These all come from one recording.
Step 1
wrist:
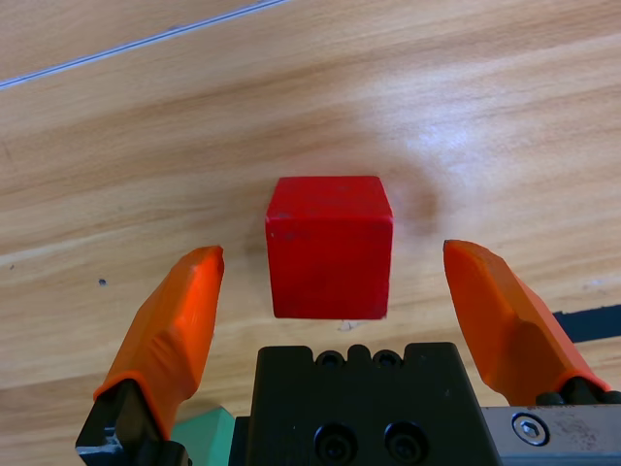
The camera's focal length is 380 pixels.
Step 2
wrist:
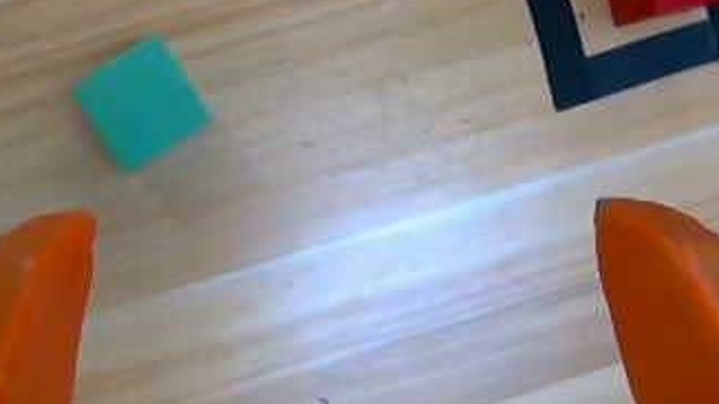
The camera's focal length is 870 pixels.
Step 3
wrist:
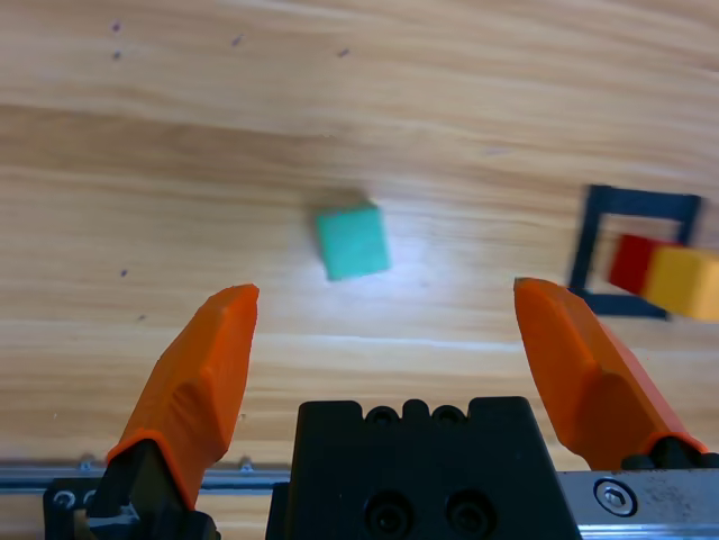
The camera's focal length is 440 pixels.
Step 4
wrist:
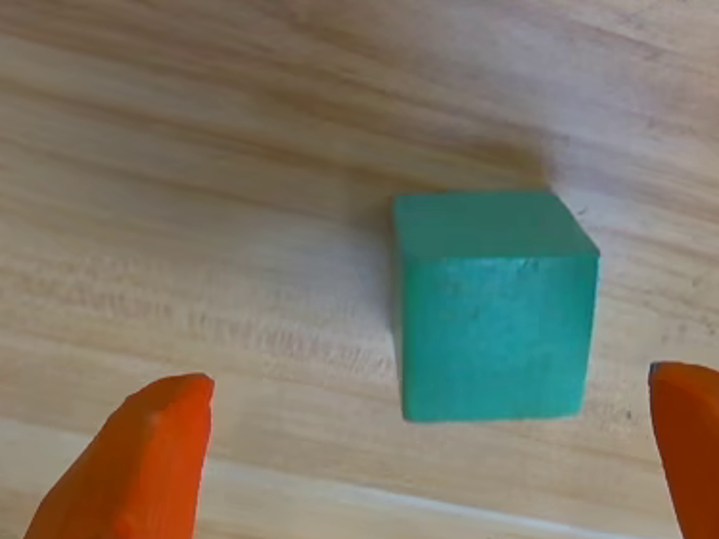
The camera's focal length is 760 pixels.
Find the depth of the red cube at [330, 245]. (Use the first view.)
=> About 0.121 meters.
